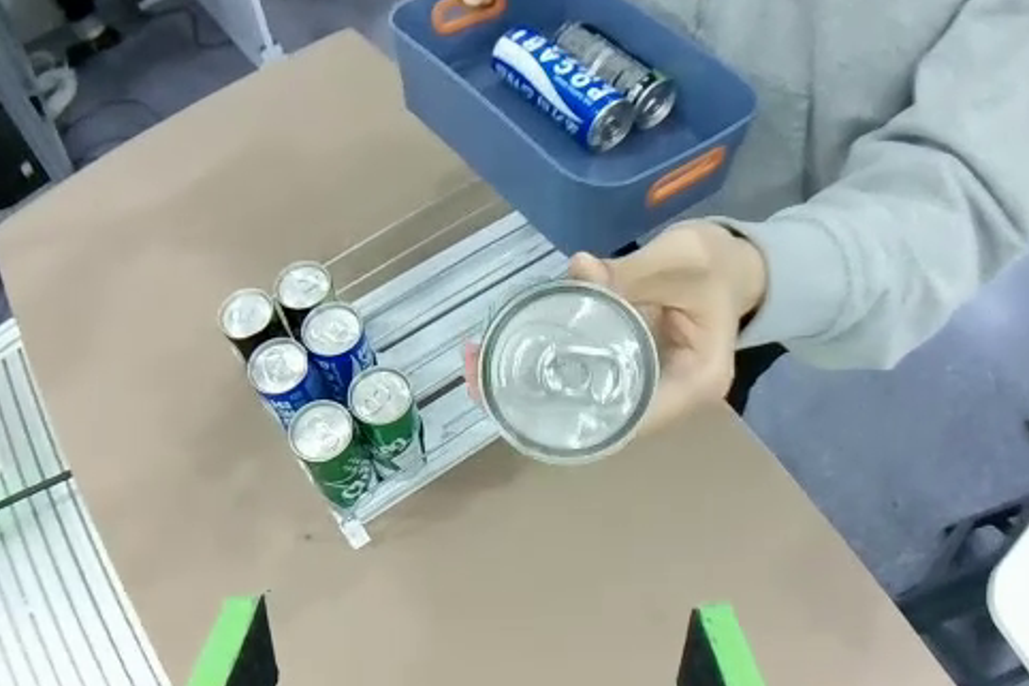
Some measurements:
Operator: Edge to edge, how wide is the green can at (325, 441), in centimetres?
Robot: 4.7 cm
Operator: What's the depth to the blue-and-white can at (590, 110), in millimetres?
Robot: 575 mm
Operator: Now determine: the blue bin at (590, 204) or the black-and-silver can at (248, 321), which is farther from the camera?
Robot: The black-and-silver can
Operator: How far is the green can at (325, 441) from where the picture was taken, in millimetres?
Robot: 589 mm
